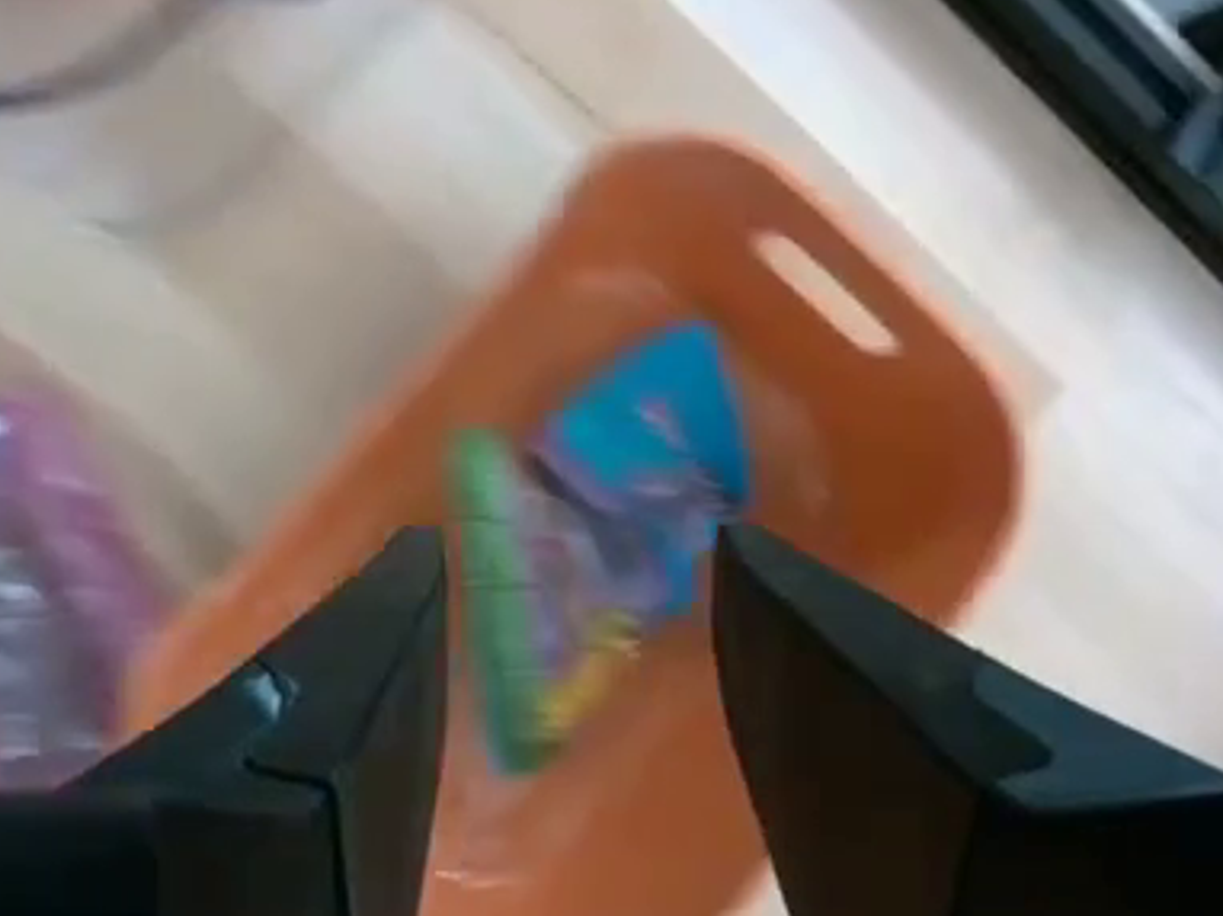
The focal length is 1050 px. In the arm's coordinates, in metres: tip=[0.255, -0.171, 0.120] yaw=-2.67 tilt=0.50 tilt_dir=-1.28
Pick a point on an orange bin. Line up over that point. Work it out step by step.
Orange bin: at (834, 443)
Where the gripper would land: (507, 566)
Error right in the image ≈ 0.072 m
Error up in the image ≈ 0.027 m
Image right, in the arm's axes = (cos(yaw), sin(yaw)) = (cos(-2.67), sin(-2.67)) = (-0.891, -0.454)
Image up, in the arm's axes = (-sin(yaw), cos(yaw)) = (0.454, -0.891)
Move = error right × image right + error up × image up = 0.072 × (-0.891, -0.454) + 0.027 × (0.454, -0.891) = (-0.052, -0.057) m
New position = tip + move = (0.255, -0.171) + (-0.052, -0.057) = (0.203, -0.228) m
Length of the move = √((-0.052)² + (-0.057)²) = 0.077 m
Lined up before the move (within 0.02 m)? 0.077 ≥ 0.02, so no
